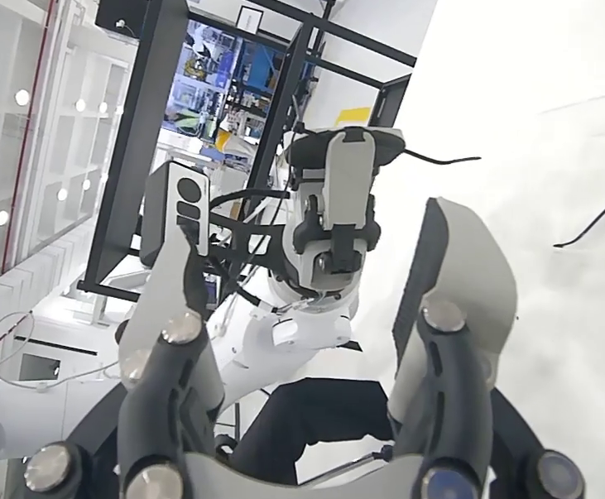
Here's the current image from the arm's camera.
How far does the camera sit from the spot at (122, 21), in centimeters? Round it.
216 cm
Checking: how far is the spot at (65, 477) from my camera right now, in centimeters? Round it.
7 cm
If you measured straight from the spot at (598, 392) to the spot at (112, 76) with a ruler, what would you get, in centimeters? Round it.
474 cm
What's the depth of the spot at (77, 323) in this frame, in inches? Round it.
154 in
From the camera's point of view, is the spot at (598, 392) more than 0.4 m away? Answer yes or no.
No
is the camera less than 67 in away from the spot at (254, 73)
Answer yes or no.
No
